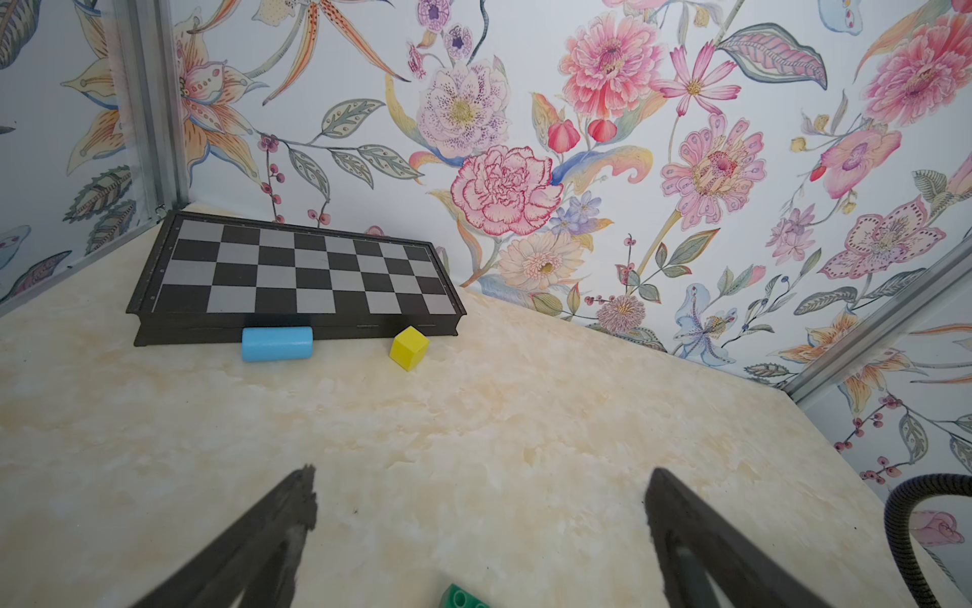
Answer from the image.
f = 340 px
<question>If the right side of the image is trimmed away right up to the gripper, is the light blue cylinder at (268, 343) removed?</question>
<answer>No</answer>
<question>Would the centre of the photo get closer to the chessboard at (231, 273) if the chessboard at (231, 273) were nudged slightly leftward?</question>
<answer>No</answer>
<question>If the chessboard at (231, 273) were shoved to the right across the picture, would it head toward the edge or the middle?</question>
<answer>The middle</answer>
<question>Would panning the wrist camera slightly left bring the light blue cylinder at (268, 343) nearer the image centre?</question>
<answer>Yes</answer>
